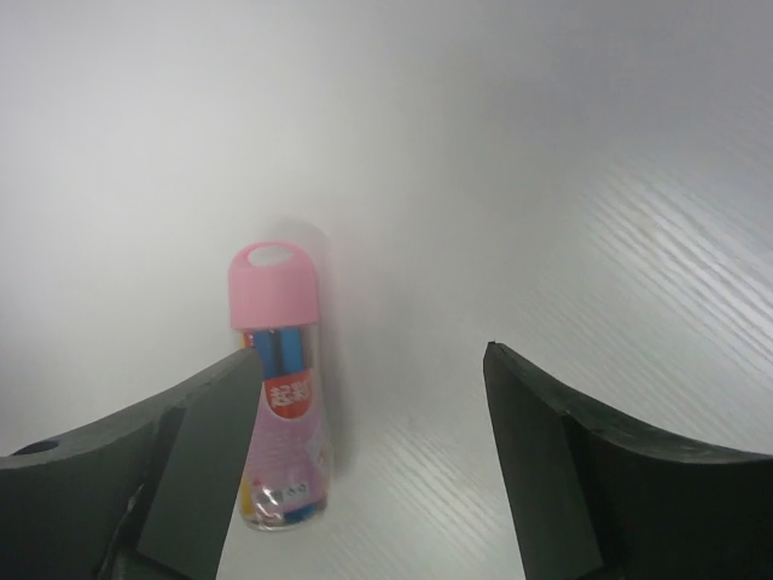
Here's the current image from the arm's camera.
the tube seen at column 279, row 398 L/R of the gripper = left
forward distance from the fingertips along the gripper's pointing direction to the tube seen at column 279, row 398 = 0.020 m
